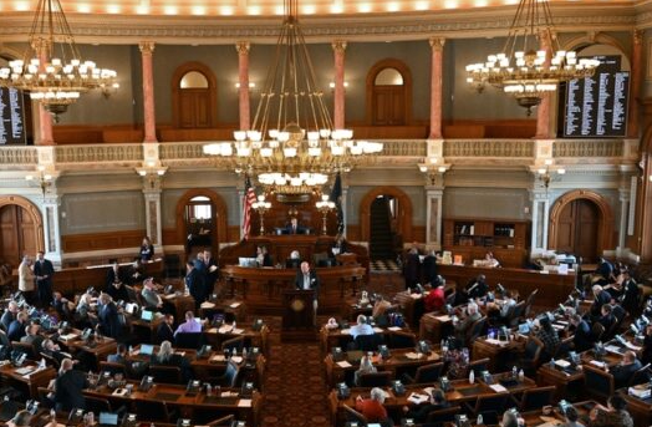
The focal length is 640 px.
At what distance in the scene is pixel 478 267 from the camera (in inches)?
699

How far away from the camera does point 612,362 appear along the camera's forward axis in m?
10.9

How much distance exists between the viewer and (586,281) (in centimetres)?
1772

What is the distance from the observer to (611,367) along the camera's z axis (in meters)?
10.6

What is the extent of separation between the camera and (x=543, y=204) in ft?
64.6

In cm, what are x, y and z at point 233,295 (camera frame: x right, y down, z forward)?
(-246, 217, 1676)

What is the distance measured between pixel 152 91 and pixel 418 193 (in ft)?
30.7

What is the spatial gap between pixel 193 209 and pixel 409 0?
10.2 m

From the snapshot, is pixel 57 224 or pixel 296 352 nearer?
pixel 296 352

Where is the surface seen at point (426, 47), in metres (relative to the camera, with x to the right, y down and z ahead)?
(3.40, -5.66, 21.98)

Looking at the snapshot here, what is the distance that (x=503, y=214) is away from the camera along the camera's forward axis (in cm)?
2051

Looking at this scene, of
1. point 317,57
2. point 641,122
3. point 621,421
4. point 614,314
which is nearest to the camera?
point 621,421

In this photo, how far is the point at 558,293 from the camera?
16808mm

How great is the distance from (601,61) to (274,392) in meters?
13.6

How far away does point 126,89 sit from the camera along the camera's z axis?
21366mm

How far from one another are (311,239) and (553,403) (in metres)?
9.03

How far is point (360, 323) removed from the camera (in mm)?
11996

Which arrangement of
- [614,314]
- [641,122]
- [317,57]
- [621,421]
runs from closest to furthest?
[621,421] → [614,314] → [641,122] → [317,57]

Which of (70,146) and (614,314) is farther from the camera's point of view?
(70,146)

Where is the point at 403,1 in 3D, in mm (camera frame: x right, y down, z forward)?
(2443, -6692, 20249)

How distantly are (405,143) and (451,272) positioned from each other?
4.80 m

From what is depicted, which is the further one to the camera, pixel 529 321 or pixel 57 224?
pixel 57 224

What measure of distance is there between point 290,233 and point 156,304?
6193mm
